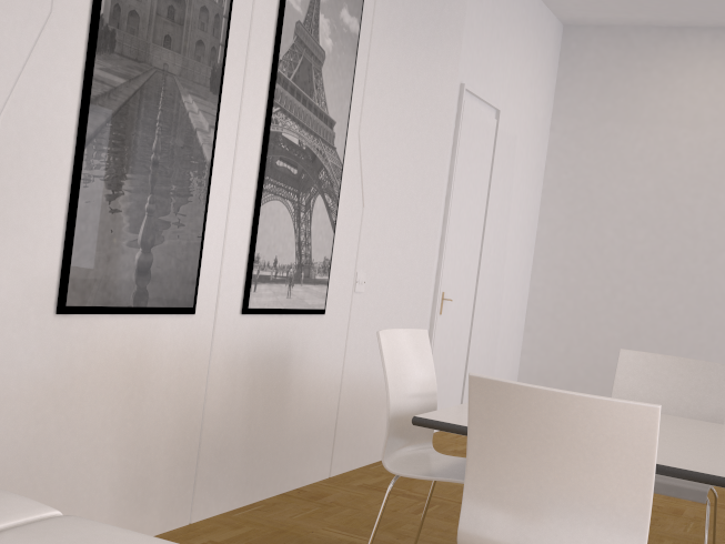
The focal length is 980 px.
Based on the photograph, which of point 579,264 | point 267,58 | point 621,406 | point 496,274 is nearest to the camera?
point 621,406

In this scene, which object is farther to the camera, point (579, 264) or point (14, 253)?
point (579, 264)

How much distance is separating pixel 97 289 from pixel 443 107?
327cm

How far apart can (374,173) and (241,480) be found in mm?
1815

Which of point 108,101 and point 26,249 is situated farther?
point 108,101

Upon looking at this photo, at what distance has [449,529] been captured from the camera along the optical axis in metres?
4.50

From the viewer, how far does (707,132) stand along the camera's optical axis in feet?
27.6

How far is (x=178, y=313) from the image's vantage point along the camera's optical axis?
3789 millimetres

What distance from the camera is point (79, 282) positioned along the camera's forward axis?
10.7 feet

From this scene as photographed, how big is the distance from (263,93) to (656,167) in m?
5.31

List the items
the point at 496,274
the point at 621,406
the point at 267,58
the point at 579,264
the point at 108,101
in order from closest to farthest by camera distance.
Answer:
the point at 621,406 < the point at 108,101 < the point at 267,58 < the point at 496,274 < the point at 579,264

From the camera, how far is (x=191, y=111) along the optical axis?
3.70 meters

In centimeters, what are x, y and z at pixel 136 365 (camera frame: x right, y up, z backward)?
(-83, -34, -360)

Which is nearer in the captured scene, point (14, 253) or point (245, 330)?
point (14, 253)

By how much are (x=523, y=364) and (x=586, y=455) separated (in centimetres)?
669

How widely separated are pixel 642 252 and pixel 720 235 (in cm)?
65

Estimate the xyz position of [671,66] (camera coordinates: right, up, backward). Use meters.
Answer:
(2.67, 1.78, -8.56)

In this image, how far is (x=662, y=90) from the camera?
338 inches

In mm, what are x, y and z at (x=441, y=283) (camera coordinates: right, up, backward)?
(546, -81, -6837)

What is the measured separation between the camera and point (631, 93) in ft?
28.5

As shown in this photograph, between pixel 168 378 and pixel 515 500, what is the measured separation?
1739 mm

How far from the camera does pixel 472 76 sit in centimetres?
696

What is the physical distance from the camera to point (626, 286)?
8.64 metres
